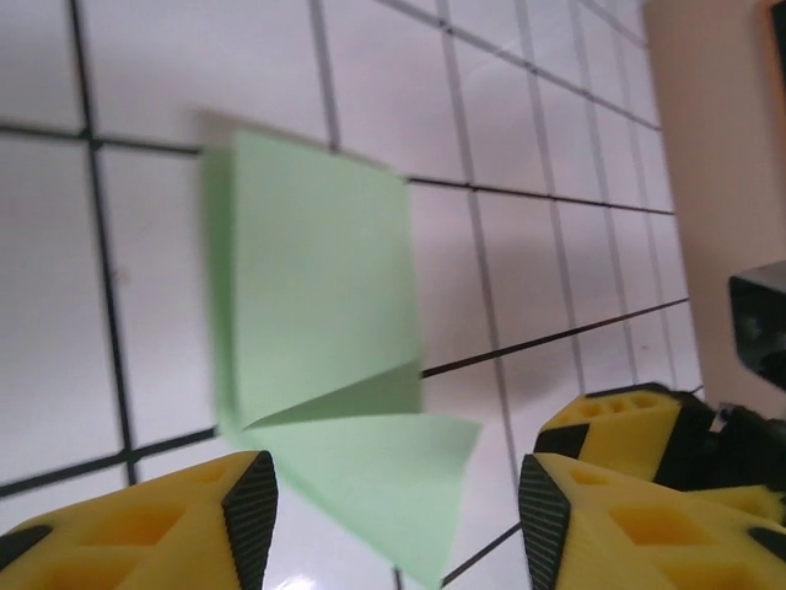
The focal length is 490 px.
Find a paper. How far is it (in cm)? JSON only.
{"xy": [317, 355], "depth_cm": 20.1}
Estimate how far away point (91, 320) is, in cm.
14.6
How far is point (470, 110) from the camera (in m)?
0.300
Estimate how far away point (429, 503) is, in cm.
23.4
